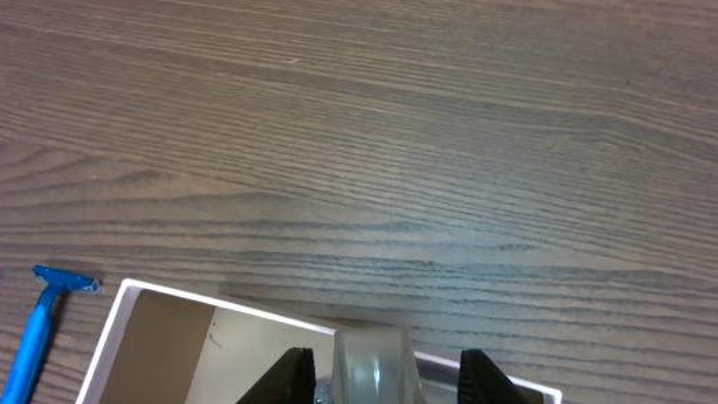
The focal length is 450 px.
camera depth of the spot at column 84, row 55: 34 cm
range to the spot at column 444, row 232: 29 cm
the spot at column 144, row 54 camera range: 34 cm
the spot at column 444, row 232 to the spot at column 7, row 211 straight line: 30 cm
camera depth of the spot at column 485, row 97: 31 cm
depth of the spot at column 7, row 211: 32 cm
point-to-point distance the spot at column 365, row 41–the spot at column 144, row 54: 17 cm
